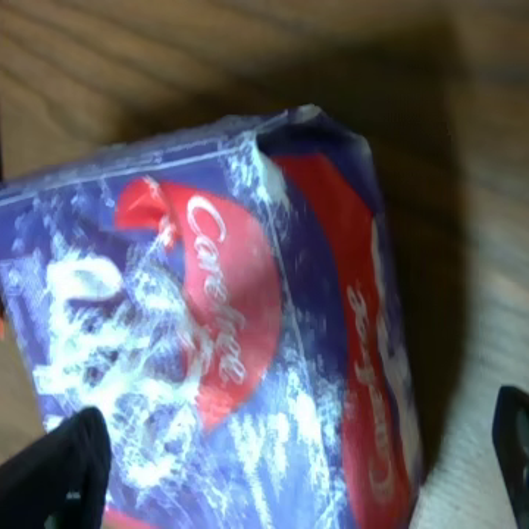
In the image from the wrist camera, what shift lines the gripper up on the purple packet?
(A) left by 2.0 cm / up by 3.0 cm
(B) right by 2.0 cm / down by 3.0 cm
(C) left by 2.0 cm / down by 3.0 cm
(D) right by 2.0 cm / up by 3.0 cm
A

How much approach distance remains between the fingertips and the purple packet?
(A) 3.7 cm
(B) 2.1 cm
B

